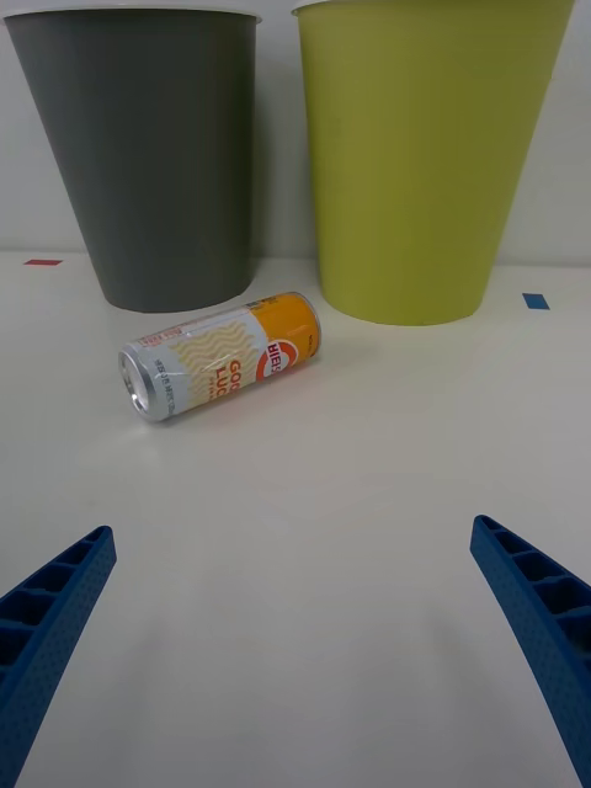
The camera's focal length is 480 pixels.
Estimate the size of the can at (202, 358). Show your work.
True size ≈ 14.0 cm
Edges: (127, 389), (316, 314)
Apparent size = √((316 − 127)² + (389 − 314)²) = 203 px
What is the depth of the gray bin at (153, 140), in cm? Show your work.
True size ≈ 23.3 cm
Edges: (125, 306), (132, 7)
Apparent size = √((132 − 125)² + (306 − 7)²) = 299 px
Distance = focal length × true size / apparent size = 480 × 23.3 / 299 = 37.4 cm
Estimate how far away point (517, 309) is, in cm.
44.8
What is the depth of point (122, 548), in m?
0.230
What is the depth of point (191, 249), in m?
0.434
